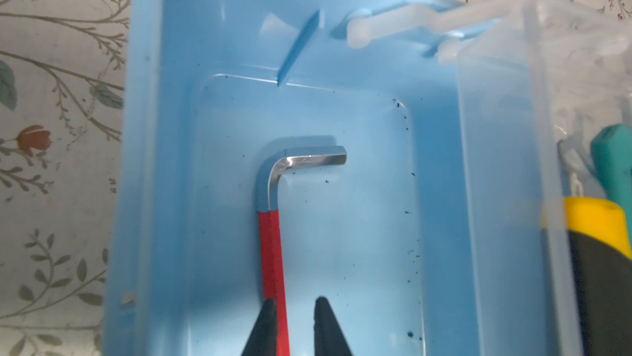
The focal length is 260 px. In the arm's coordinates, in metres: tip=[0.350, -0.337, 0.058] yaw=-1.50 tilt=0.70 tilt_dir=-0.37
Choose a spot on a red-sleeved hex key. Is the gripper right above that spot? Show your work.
Red-sleeved hex key: at (272, 245)
Where the gripper would land: (267, 288)
Gap right in the picture ≈ 0.001 m
Gap up in the picture ≈ 0.018 m
Picture right, in the arm's axes = (cos(yaw), sin(yaw)) = (cos(-1.50), sin(-1.50)) = (0.071, -0.997)
Picture up, in the arm's axes = (-sin(yaw), cos(yaw)) = (0.997, 0.071)
Move = gap right × picture right + gap up × picture up = 0.001 × (0.071, -0.997) + 0.018 × (0.997, 0.071) = (0.018, 0.000) m
Target = tip + move = (0.350, -0.337) + (0.018, 0.000) = (0.368, -0.337) m
Length of the move = √(0.018² + 0.000²) = 0.018 m
Lined up (within 0.02 m)? 0.018 < 0.02, so yes
